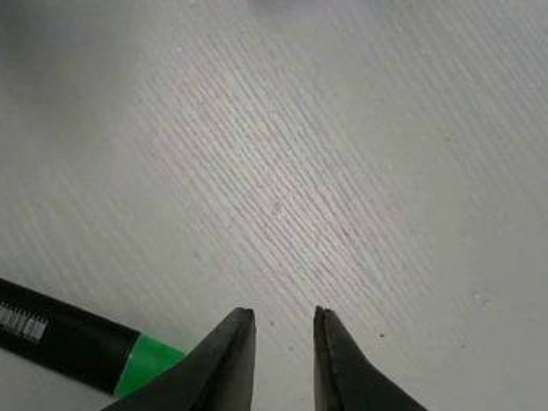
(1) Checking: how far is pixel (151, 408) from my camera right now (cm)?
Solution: Around 8.6 cm.
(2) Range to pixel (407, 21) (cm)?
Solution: Around 29.9 cm.
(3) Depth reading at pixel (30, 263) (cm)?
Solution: Around 26.3 cm.
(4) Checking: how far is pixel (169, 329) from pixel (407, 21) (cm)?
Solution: Around 18.1 cm.
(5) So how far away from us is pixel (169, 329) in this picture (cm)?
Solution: Around 26.6 cm.
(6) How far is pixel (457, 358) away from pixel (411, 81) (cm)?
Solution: Around 13.3 cm.
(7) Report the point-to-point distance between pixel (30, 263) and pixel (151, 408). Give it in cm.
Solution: Around 19.6 cm.
